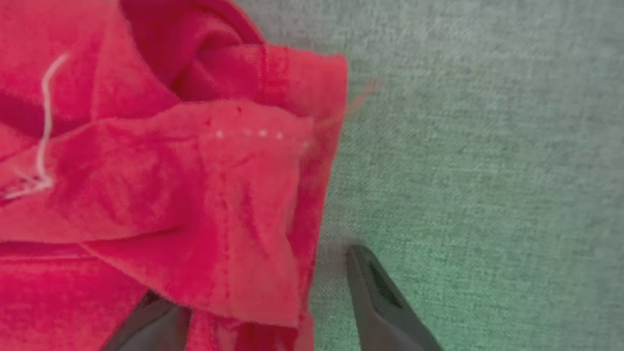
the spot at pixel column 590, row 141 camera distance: 3.7 in.
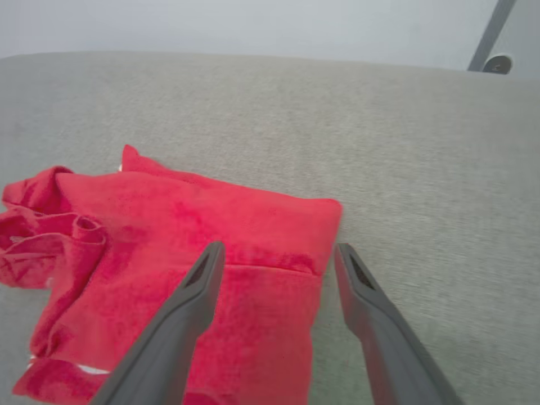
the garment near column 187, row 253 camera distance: 6.3 in.
